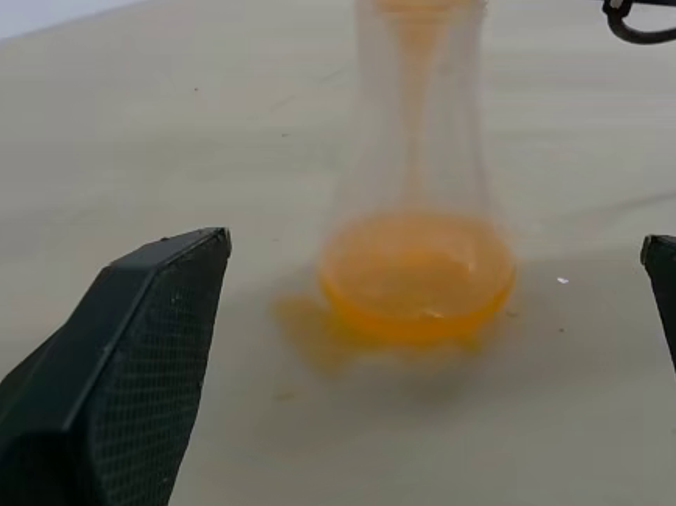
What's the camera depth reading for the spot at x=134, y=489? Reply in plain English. I'd estimate 7.0 cm.
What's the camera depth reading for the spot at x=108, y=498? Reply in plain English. I'd estimate 6.5 cm.
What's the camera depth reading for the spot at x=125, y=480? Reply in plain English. I'd estimate 6.8 cm.
